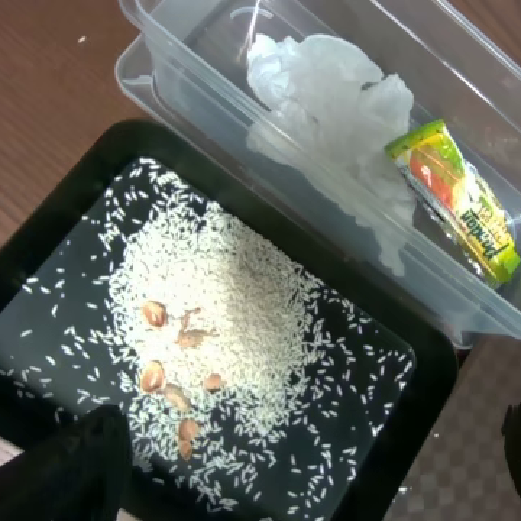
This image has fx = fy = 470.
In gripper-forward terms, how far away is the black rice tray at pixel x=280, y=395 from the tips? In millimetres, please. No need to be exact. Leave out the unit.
175
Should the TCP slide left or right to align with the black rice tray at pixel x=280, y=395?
left
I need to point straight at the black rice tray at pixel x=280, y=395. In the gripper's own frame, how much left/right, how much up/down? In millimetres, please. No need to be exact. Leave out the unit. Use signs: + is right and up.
(-23, -149)
